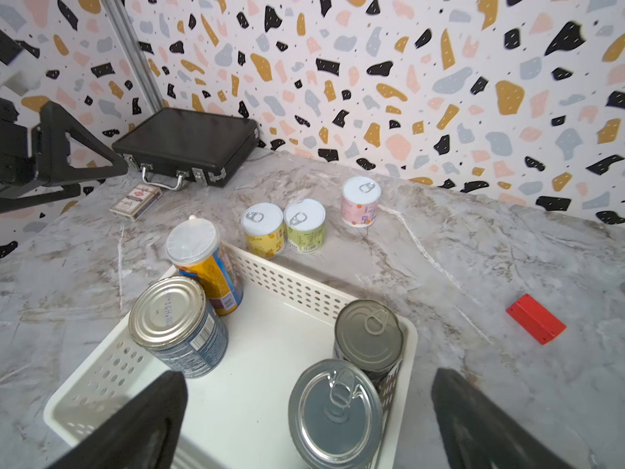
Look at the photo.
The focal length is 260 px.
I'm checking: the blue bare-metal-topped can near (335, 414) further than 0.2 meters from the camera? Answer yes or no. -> Yes
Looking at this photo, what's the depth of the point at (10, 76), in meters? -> 0.240
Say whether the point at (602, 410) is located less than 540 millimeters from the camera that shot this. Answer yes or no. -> Yes
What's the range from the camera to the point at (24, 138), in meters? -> 0.217
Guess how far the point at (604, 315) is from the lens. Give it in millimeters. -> 405
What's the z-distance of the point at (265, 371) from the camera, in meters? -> 0.364
